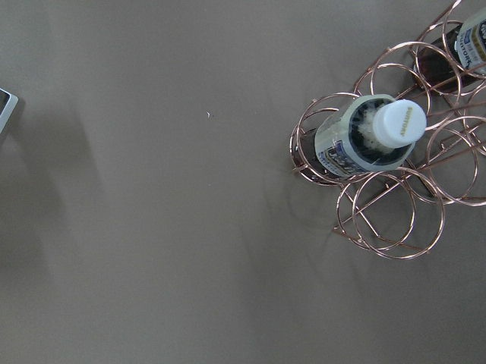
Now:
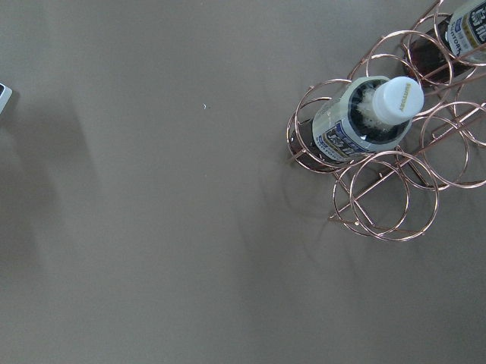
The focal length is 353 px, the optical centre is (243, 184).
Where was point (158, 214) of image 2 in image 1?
[161, 222]
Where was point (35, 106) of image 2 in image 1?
[40, 114]
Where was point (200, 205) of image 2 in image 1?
[203, 215]
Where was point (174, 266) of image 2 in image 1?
[176, 275]
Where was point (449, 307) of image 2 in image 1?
[454, 321]
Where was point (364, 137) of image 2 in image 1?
[365, 158]
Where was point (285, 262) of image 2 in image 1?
[287, 273]
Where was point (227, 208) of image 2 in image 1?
[230, 217]
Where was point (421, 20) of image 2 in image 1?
[431, 27]
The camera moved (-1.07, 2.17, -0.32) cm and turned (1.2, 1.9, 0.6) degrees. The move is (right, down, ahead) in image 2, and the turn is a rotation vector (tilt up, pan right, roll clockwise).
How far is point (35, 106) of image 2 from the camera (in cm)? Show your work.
Same point in image 1: (40, 114)
Lens distortion: small
Without the rotation = (40, 114) rotated by (-1.2, -1.9, -0.6) degrees = (24, 123)
Shift in y = 123 - 106 = 17 px
Pixels from centre = 123 - 184 = -61 px
Depth = (focal length * move down - pixels from centre * move ahead) / shift = (353 * 2.17 - (-61) * (-0.32)) / 17 = (766.01 - 19.52) / 17 = 746.49 / 17 = 43.9 cm
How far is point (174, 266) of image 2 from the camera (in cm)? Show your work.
Same point in image 1: (176, 275)
Lens distortion: small
Without the rotation = (176, 275) rotated by (-1.2, -1.9, -0.6) degrees = (164, 284)
Shift in y = 284 - 266 = 18 px
Pixels from centre = 284 - 184 = 100 px
Depth = (focal length * move down - pixels from centre * move ahead) / shift = (353 * 2.17 - 100 * (-0.32)) / 18 = (766.01 - (-32)) / 18 = 798.01 / 18 = 44.3 cm
